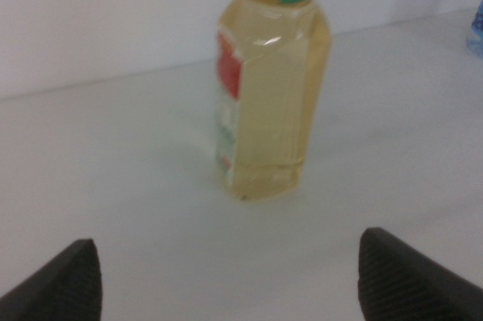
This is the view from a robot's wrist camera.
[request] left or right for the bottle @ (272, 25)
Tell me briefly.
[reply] Relative to the gripper, the bottle @ (272, 25) is on the right.
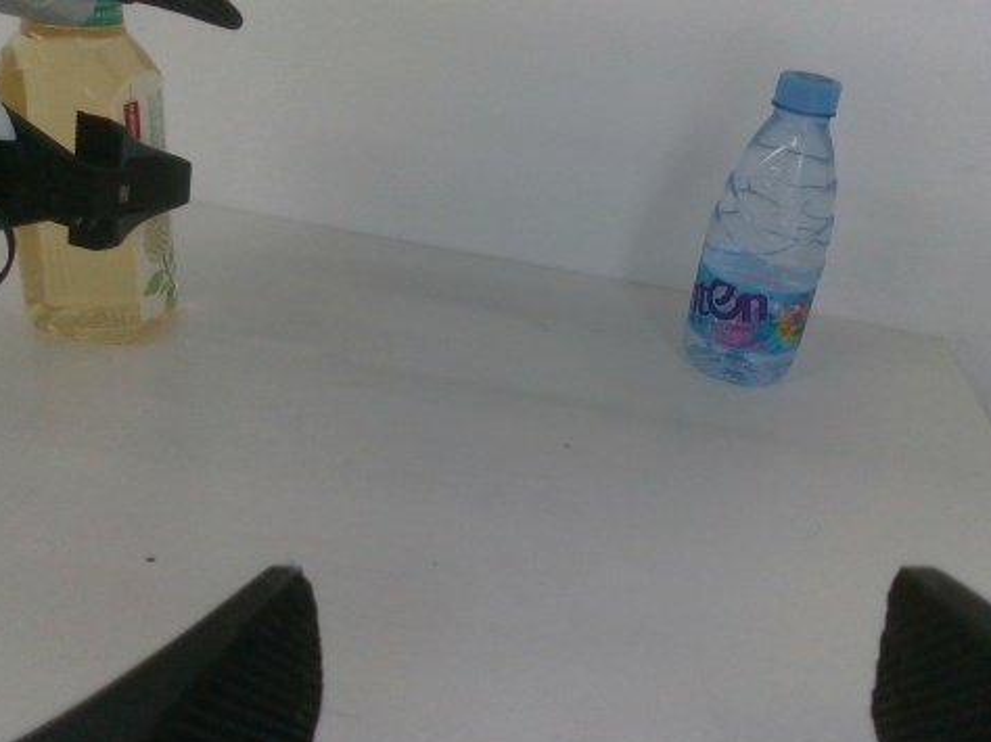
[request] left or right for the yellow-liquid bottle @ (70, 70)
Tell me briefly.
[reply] Relative to the gripper, the yellow-liquid bottle @ (70, 70) is on the left.
